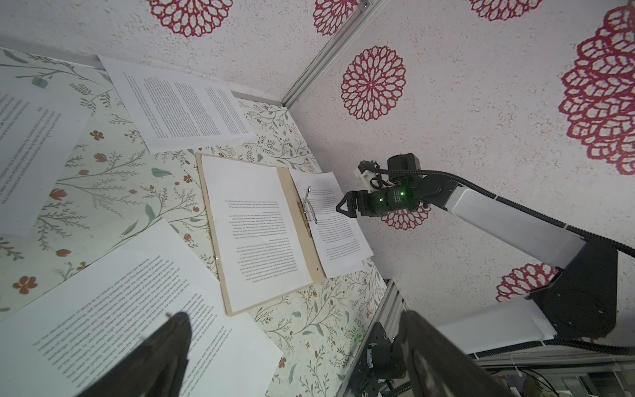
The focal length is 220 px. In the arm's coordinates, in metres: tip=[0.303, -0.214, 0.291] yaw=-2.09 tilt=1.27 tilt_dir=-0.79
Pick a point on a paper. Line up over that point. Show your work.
Paper: at (67, 338)
Going straight down, the gripper lands at: (138, 373)
Offset right in the image ≈ -0.079 m
Offset up in the image ≈ 0.025 m
Image right, in the arm's axes = (cos(yaw), sin(yaw)) = (cos(-2.09), sin(-2.09)) = (-0.496, -0.868)
Image up, in the arm's axes = (-sin(yaw), cos(yaw)) = (0.868, -0.496)
Move = offset right × image right + offset up × image up = -0.079 × (-0.496, -0.868) + 0.025 × (0.868, -0.496) = (0.061, 0.056) m
Target = tip + move = (0.303, -0.214) + (0.061, 0.056) = (0.364, -0.158) m
Length of the move = √(0.061² + 0.056²) = 0.083 m
Lined up before moving (within 0.02 m)? 0.083 ≥ 0.02, so no
